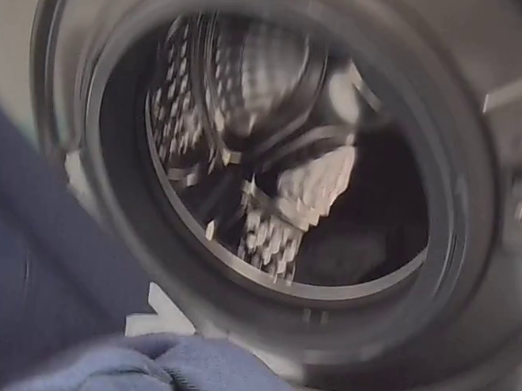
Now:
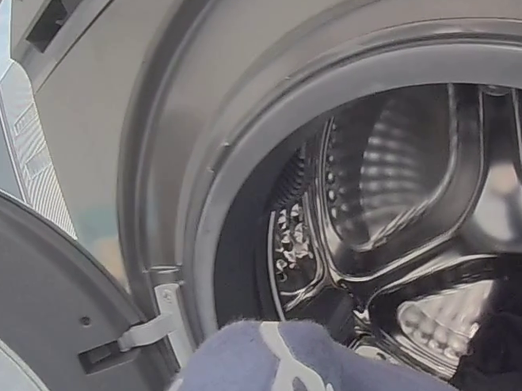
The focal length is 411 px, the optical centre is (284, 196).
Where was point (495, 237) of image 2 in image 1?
[346, 120]
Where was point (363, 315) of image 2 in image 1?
[251, 185]
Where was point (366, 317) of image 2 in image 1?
[253, 186]
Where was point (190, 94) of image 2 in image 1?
[74, 19]
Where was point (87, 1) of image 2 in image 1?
out of view
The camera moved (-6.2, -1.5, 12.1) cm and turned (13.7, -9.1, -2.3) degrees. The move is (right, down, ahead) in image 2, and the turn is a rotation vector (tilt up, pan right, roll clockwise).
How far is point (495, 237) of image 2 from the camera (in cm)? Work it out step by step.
In image 1: (346, 120)
Lens distortion: too large to triangulate
Depth by eye ≈ 41.4 cm
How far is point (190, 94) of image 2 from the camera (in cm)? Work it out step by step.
In image 1: (74, 19)
Lens distortion: too large to triangulate
Depth by eye ≈ 22.2 cm
